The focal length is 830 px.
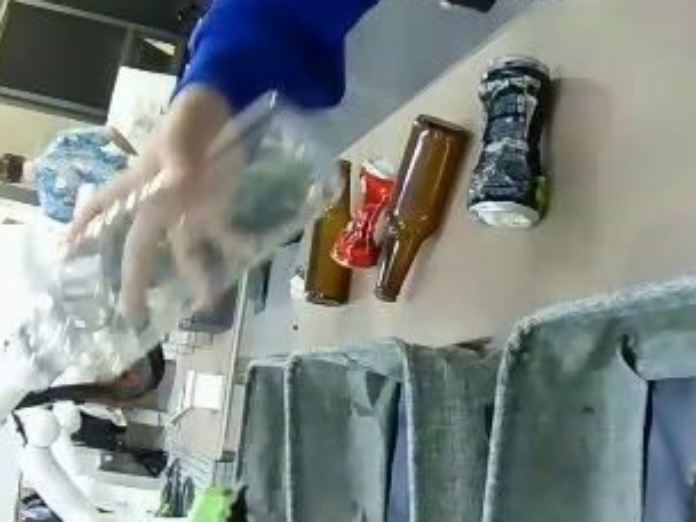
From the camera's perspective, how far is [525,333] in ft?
1.524

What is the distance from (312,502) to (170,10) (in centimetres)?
520.1

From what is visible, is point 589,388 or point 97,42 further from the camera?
point 97,42

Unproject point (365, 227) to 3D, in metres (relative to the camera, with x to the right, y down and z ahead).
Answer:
(0.020, -0.039, 0.980)

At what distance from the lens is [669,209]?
490 millimetres

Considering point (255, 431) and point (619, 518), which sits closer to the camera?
point (619, 518)

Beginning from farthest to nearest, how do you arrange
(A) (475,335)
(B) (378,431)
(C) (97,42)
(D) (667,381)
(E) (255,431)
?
(C) (97,42) → (E) (255,431) → (B) (378,431) → (A) (475,335) → (D) (667,381)

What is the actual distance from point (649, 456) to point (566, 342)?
8.4 cm

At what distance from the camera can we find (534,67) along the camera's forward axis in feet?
2.080

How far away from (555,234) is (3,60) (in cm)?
537.2

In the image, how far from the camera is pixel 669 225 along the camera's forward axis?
0.488 meters

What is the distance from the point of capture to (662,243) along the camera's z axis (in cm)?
49.1

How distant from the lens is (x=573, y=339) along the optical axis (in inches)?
18.61

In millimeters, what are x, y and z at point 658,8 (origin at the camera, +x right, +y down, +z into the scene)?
(217, -182, 539)

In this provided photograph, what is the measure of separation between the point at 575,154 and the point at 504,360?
0.212m

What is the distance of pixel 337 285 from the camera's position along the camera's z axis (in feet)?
3.498

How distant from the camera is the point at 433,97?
3.004 ft

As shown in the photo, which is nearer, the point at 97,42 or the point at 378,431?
the point at 378,431

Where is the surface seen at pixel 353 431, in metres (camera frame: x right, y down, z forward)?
(0.004, 0.174, 0.834)

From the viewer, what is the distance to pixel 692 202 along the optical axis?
470mm

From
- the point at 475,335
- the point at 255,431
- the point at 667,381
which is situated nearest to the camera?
the point at 667,381

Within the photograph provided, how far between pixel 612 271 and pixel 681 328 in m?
0.112

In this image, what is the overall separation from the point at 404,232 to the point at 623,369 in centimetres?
37.9
